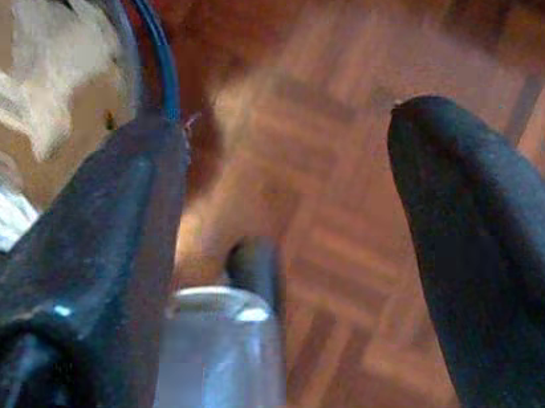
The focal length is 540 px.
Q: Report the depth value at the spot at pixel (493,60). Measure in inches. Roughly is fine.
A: 26 in
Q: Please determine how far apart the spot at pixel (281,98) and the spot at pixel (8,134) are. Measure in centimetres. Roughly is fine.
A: 32 cm
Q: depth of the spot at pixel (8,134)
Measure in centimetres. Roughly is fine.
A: 49 cm
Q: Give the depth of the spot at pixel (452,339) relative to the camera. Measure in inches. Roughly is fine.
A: 3 in
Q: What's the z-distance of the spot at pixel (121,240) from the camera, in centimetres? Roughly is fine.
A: 6 cm
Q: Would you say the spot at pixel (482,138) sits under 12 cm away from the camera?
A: yes
